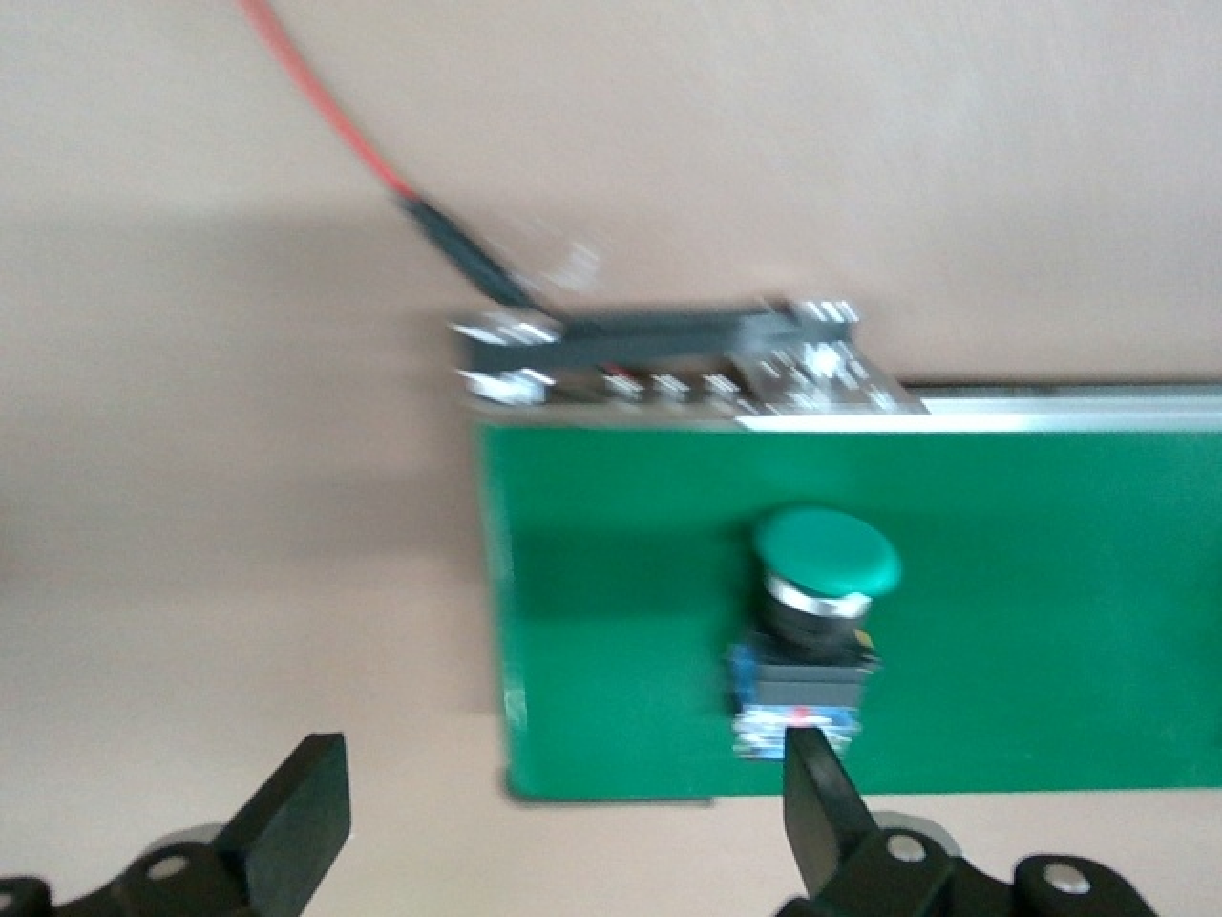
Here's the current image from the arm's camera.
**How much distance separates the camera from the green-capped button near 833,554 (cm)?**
21.8 cm from the camera.

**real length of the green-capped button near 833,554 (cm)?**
About 4.3 cm, I think.

